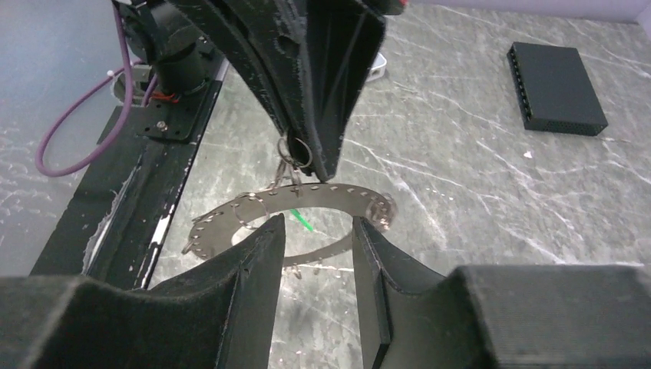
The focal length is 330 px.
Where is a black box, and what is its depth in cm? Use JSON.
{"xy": [556, 96], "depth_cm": 46.5}
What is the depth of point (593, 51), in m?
0.56
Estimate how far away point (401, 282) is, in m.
0.07
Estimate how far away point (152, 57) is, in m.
0.39
